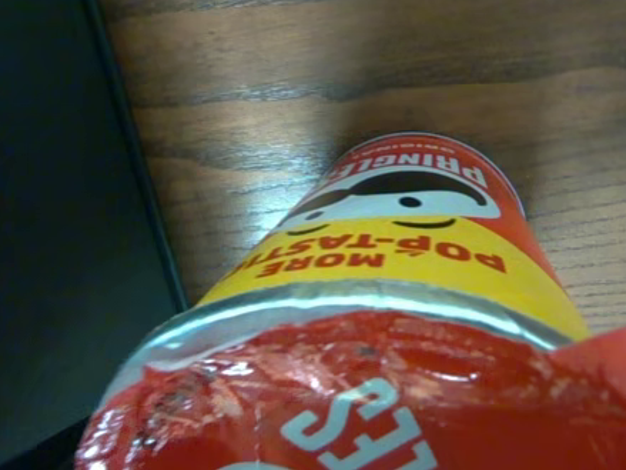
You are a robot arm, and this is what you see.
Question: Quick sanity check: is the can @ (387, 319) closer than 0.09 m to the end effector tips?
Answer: Yes.

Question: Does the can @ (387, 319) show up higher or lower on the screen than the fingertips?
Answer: Higher.

